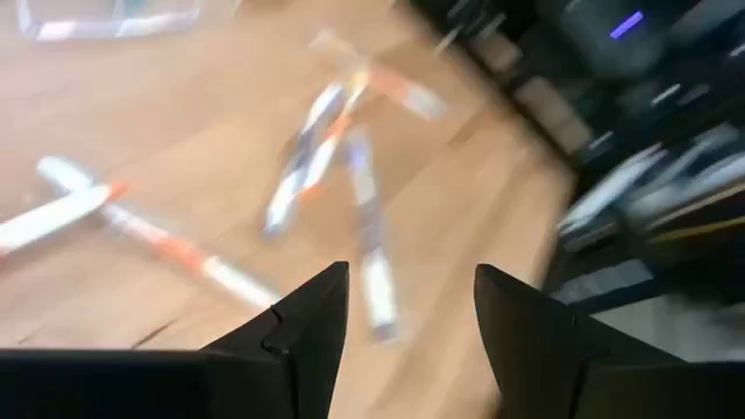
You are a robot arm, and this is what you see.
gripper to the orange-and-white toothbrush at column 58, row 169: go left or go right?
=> It's left for the orange-and-white toothbrush at column 58, row 169.
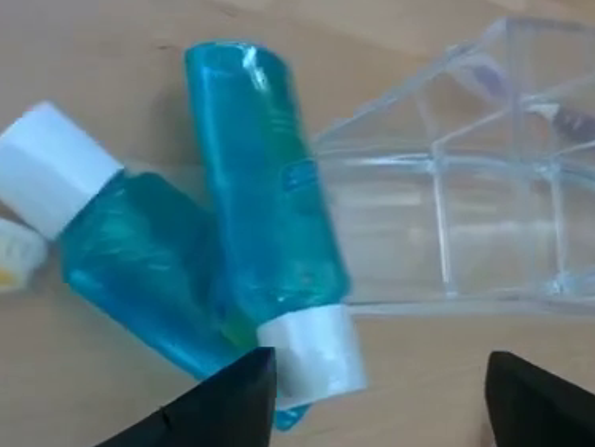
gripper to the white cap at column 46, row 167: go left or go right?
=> It's left for the white cap at column 46, row 167.
